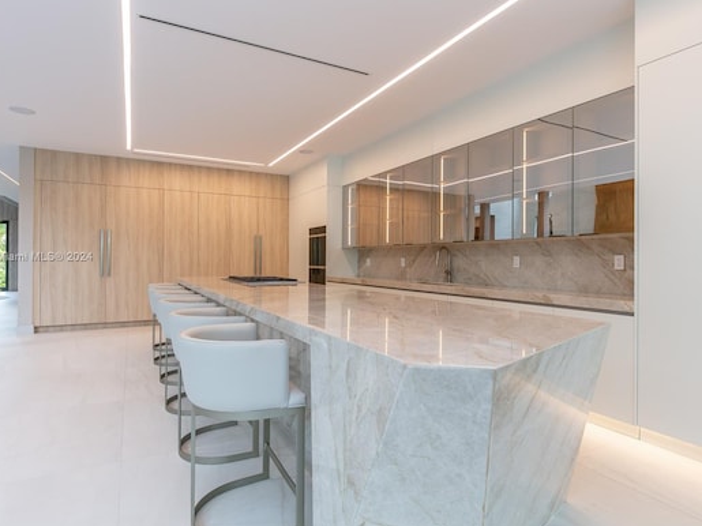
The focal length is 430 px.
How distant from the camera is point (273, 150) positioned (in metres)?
6.24

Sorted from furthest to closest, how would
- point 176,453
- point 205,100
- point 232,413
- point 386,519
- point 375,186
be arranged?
point 375,186, point 205,100, point 176,453, point 232,413, point 386,519

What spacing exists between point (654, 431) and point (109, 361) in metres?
4.78

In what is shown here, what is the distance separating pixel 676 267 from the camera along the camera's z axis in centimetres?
235

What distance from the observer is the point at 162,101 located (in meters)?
4.35

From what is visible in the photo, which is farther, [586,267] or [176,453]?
[586,267]

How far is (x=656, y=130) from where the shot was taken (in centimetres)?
245

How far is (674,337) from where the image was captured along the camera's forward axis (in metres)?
2.36

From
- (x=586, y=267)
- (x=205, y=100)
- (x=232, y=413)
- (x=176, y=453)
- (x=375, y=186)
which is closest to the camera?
(x=232, y=413)

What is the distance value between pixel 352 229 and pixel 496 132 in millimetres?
2839

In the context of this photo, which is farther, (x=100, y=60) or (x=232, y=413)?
(x=100, y=60)

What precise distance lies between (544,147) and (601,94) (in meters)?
0.52

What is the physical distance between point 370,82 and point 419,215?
62.9 inches

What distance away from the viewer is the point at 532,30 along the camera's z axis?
118 inches

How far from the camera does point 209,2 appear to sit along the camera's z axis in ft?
8.85

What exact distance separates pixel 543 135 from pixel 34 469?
3948 millimetres

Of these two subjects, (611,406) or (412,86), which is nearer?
(611,406)

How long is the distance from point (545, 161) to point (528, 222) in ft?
1.62

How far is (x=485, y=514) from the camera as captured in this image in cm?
112

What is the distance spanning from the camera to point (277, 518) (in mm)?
1813

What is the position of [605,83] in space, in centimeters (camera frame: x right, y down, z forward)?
(179, -126, 299)

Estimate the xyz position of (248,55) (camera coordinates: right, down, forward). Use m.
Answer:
(-0.81, -1.65, 3.39)

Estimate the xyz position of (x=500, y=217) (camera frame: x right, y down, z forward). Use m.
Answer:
(1.31, -0.40, 3.75)
